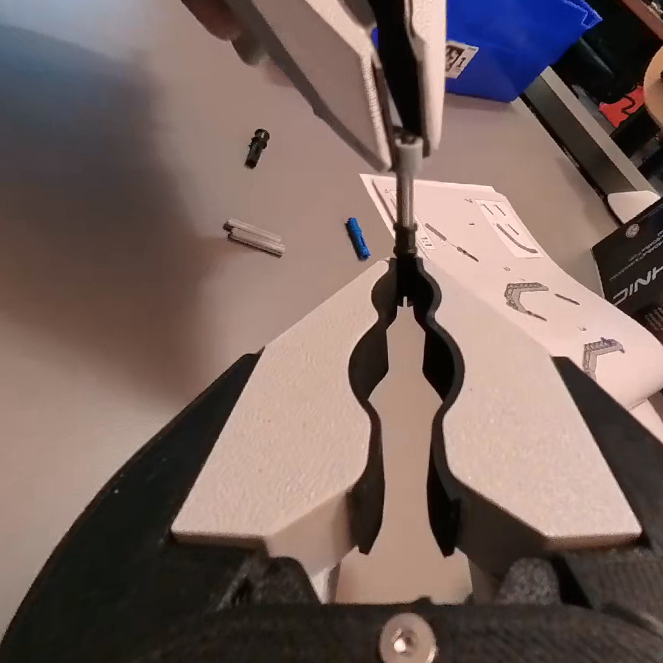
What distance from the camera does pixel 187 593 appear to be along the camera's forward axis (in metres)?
0.063

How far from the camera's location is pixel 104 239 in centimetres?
18.7

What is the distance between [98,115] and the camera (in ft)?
0.711

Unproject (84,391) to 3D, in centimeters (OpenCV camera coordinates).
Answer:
(-7.0, 1.7, 15.7)

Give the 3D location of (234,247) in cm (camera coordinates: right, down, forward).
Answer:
(-3.8, -3.6, 21.0)

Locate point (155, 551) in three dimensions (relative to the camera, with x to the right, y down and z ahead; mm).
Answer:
(-21, 28, 68)

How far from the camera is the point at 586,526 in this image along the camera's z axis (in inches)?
2.42

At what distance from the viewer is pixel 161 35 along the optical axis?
0.265 meters

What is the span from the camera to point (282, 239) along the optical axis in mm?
225

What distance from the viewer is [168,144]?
226mm

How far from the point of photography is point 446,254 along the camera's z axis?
0.266 m

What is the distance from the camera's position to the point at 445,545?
0.516ft

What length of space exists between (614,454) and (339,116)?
0.090 m
